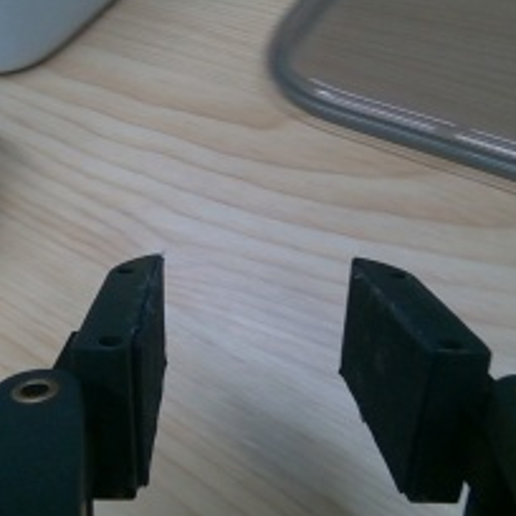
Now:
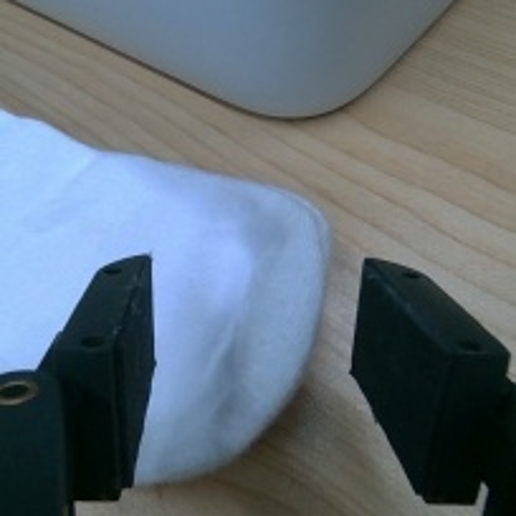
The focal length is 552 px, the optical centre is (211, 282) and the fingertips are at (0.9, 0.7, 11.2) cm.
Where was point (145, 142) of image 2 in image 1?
out of view
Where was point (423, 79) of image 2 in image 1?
[102, 37]
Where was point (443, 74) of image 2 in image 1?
[117, 33]
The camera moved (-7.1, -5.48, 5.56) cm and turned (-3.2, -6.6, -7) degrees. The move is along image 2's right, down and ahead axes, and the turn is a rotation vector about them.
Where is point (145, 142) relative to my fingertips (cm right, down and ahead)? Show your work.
In image 1: out of view, so can't triangulate
Depth ≈ 17.4 cm
Right of the camera = (x - centre x) × depth / focal length = (145 - 211) × 17.4 / 552 = -2.1 cm
Down from the camera = (y - centre y) × depth / focal length = (142 - 282) × 17.4 / 552 = -4.4 cm
Offset = (right, down, depth) - fingertips = (-2.1, -4.4, 17.4) - (0.9, 0.7, 11.2) = (-3.0, -5.1, 6.2) cm
If I closed now, would that point be between the fingertips? no
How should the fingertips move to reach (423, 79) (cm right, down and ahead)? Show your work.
In image 1: (102, 37)
Lens distortion: small
With the camera's turn undone = (102, 37) rotated by (3.2, 6.6, 7) degrees = (197, -5)
Disparity in x = 197 - 423 = -226 px
Pixels from centre = 197 - 211 = -14 px
Depth = (focal length × move right - pixels from centre × move ahead) / disparity = (552 × (-7.1) - (-14) × 5.56) / (-226) = (-3919.2 - (-77.84)) / (-226) = -3841.36 / (-226) = 17.0 cm
Right of the camera = (x - centre x) × depth / focal length = (423 - 211) × 17.0 / 552 = 6.5 cm
Down from the camera = (y - centre y) × depth / focal length = (79 - 282) × 17.0 / 552 = -6.3 cm
Offset = (right, down, depth) - fingertips = (6.5, -6.3, 17.0) - (0.9, 0.7, 11.2) = (5.6, -7.0, 5.8) cm
If I closed now, would that point be between the fingertips? no
